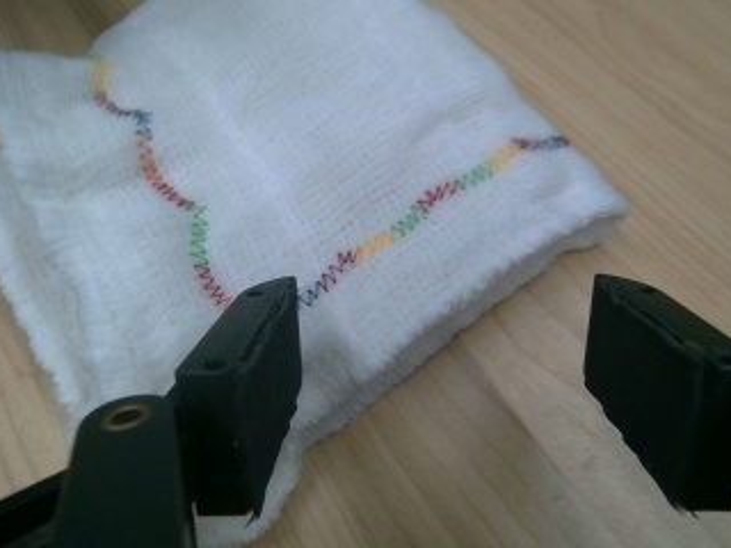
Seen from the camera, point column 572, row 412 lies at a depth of 0.122 meters.
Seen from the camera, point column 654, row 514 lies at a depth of 0.110 meters.
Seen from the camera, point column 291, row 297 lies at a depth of 0.086 meters.
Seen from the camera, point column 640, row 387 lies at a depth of 0.074 meters.
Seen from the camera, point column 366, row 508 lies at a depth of 0.113 meters.
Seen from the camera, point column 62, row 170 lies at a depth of 0.116 meters.
